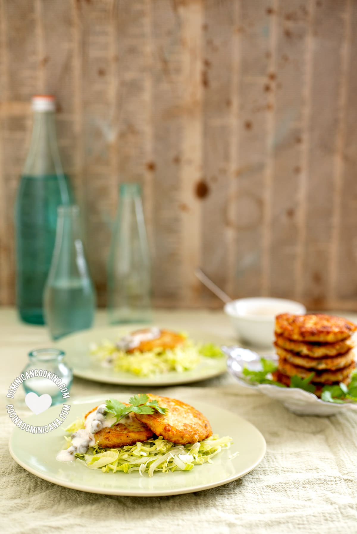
Euclidean distance the pale green plate near [133, 482] to the white ceramic bowl near [259, 317] (centimeters) = 42.7
physical length of the pale green plate near [133, 482] (centimeters) = 22.7
direct distance the golden brown fritter near [288, 380]–the potato fritter on plate near [177, 422] (centimeters) = 17.6
the teal glass bottle near [37, 211] est. width (centimeters) = 7.7
